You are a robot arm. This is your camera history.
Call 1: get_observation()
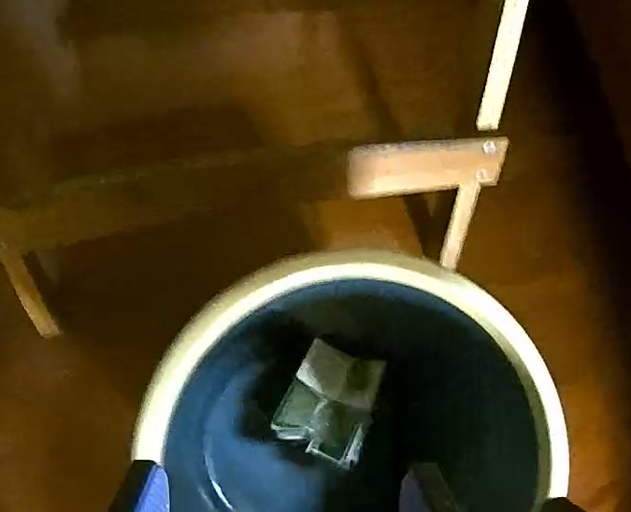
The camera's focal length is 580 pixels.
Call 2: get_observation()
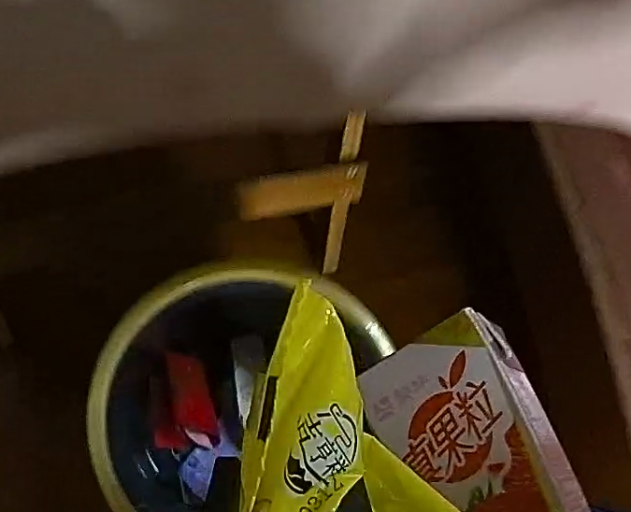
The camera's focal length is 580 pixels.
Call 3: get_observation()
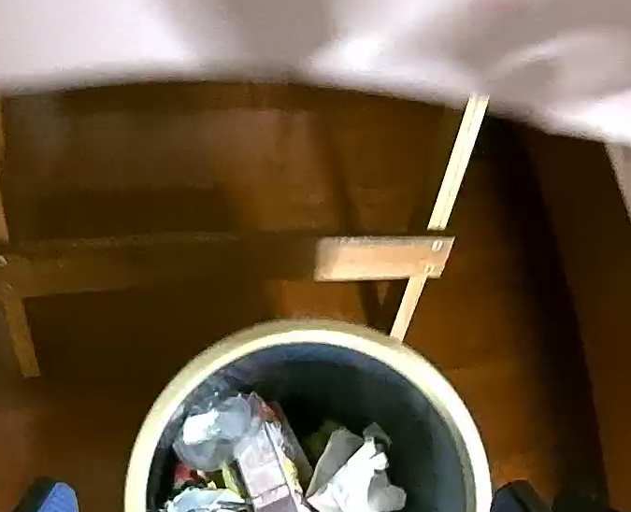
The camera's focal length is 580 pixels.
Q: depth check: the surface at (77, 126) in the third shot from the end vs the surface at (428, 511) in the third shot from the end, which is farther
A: The surface at (77, 126) in the third shot from the end.
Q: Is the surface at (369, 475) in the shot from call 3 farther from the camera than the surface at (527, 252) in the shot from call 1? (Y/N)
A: N.
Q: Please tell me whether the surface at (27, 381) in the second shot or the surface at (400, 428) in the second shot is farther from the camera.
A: The surface at (27, 381) in the second shot.
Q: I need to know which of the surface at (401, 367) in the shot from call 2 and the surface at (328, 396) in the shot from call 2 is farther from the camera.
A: The surface at (401, 367) in the shot from call 2.
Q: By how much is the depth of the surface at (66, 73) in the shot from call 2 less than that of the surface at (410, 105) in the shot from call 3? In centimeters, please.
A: 68.6 centimetres.
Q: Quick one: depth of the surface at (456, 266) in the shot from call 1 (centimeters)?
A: 57.1 centimetres.
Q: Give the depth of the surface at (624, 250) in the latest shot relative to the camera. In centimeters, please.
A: 53.1 centimetres.
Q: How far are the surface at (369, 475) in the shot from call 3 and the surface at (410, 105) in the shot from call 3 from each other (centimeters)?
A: 54.3 centimetres.
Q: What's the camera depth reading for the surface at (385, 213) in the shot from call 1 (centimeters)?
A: 58.0 centimetres.
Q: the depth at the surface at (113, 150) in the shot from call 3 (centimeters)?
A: 63.8 centimetres.
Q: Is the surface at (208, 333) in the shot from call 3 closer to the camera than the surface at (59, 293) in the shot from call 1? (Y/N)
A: N.
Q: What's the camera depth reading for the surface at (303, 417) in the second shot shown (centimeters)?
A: 9.9 centimetres.
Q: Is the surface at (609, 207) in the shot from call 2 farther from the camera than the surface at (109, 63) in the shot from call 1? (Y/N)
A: N.
